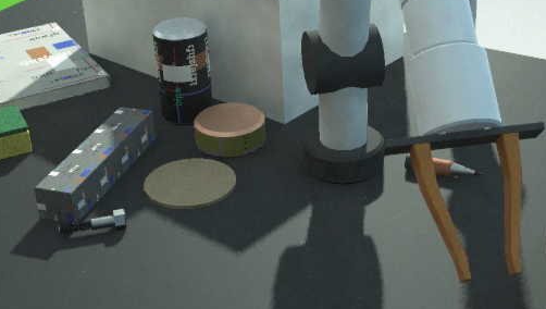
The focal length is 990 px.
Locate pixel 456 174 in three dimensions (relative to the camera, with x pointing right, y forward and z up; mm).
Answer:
(204, 1105, -22)

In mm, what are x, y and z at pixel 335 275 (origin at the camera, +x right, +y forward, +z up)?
(61, 964, -117)

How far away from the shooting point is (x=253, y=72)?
1.24 meters

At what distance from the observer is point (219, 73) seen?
129.0cm

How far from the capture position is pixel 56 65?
1391mm

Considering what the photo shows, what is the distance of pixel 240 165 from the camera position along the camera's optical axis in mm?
1158

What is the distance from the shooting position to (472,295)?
927 mm

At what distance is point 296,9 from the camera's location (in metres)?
1.19

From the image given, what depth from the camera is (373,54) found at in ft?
3.45

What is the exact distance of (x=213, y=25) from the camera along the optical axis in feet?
4.13

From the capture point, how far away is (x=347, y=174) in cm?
110.1

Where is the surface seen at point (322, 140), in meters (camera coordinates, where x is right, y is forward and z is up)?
(0.056, 1.119, 0.015)
